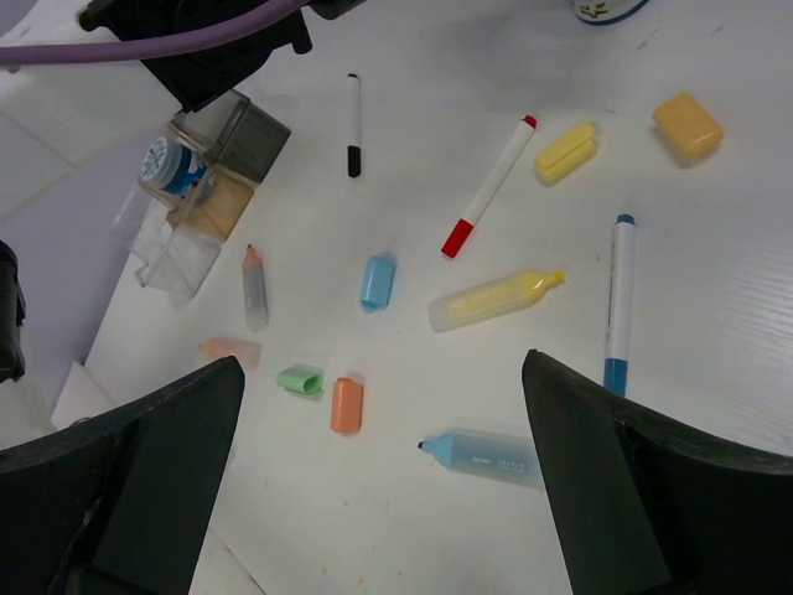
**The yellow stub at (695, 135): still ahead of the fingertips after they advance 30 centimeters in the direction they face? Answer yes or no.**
no

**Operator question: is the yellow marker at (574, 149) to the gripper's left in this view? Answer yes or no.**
no

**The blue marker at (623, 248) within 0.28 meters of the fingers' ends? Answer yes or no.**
yes

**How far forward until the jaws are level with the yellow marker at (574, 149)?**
8.3 inches

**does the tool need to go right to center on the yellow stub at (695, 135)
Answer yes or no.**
yes

